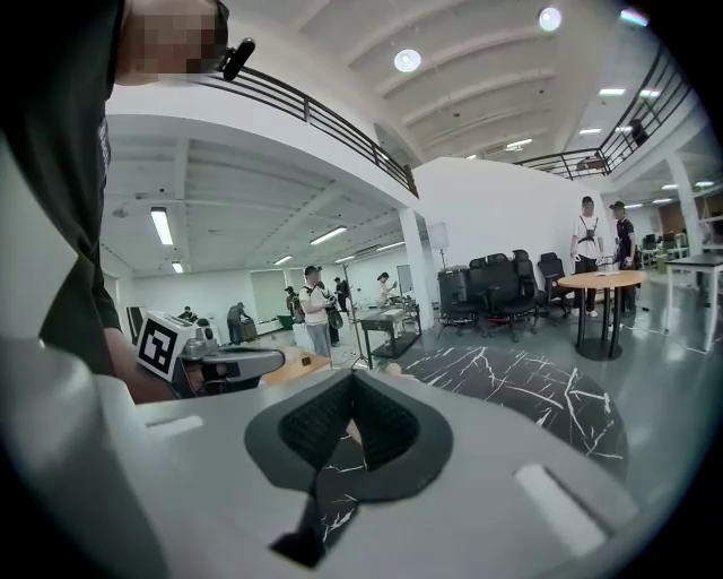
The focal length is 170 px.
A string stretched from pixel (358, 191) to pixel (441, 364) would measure 2.87 metres.
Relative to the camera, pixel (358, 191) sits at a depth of 2.71 metres.
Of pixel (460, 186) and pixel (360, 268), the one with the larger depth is pixel (360, 268).
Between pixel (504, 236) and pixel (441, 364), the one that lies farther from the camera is pixel (504, 236).
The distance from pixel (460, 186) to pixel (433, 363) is 4.04 metres.
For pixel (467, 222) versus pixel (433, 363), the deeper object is pixel (467, 222).
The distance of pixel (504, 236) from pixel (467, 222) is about 0.83 metres.
